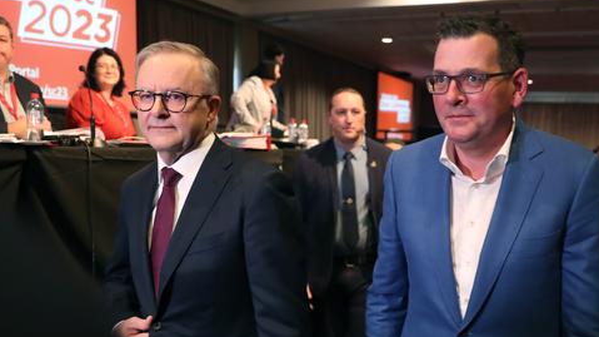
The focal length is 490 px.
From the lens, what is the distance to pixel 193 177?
4.82ft

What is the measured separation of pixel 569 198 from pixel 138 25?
549 centimetres

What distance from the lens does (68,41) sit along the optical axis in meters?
4.80

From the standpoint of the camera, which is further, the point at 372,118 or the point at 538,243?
the point at 372,118

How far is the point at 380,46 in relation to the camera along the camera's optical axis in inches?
417

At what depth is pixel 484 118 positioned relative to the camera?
1.33 metres

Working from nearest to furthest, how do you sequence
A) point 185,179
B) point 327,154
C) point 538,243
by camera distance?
point 538,243 → point 185,179 → point 327,154

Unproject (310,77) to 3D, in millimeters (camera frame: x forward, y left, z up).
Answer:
(10242, -242, 1904)

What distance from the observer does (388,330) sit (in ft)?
4.85

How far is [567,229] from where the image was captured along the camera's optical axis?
1.22 metres

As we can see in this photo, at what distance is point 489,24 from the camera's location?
1.33 meters

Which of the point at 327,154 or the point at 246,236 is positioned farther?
the point at 327,154

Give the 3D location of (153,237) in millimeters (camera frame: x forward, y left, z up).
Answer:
(1466, 427, -201)

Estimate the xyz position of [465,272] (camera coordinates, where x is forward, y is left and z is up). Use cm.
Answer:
(134, -46, -28)

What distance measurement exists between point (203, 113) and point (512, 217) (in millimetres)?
918

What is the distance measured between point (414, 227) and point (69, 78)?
445 cm

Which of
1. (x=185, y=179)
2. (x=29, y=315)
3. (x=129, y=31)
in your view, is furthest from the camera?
(x=129, y=31)

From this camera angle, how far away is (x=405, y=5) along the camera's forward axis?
6.91 m

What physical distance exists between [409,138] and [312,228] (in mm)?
12399

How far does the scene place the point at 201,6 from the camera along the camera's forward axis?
710 centimetres

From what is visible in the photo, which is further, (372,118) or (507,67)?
(372,118)

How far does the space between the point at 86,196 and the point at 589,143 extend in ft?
62.9

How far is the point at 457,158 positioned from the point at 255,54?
7187 mm
